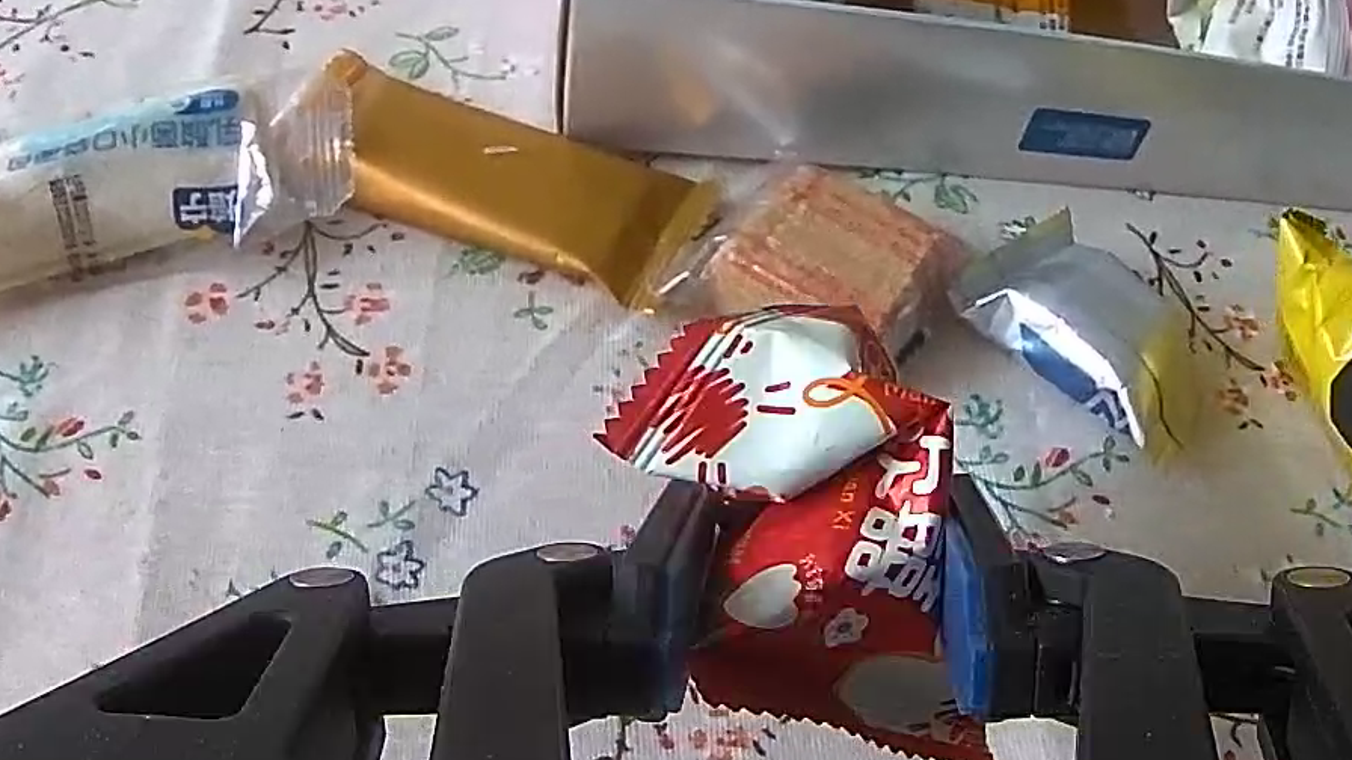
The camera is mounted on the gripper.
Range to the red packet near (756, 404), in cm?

Roughly 13.8 centimetres

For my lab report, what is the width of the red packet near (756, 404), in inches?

Roughly 1.3 inches

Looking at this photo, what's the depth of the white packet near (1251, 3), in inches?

Roughly 11.5 inches

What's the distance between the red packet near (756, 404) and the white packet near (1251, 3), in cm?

Roughly 21.6 centimetres

